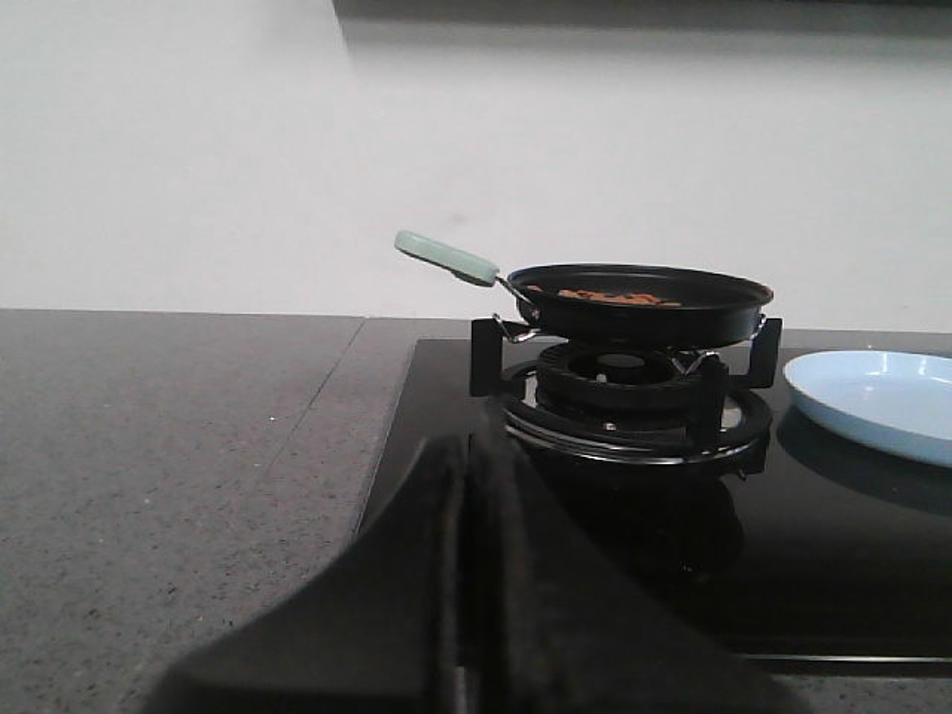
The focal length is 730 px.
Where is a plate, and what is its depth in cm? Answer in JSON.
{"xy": [884, 400], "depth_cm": 50.9}
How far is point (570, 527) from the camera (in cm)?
9.2
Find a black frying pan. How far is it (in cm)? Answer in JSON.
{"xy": [708, 308], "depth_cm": 39.9}
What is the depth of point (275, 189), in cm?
72.8
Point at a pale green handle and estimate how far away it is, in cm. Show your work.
Position in the image: (467, 267)
Edge pixels: (396, 239), (496, 278)
Size in the image = sqrt((496 - 396)^2 + (278 - 239)^2) = 107 px
Physical size ≈ 6.2 cm
Depth = focal length * physical size / size in the image = 730 * 6.2 / 107 = 42.3 cm
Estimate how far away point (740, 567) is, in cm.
31.3
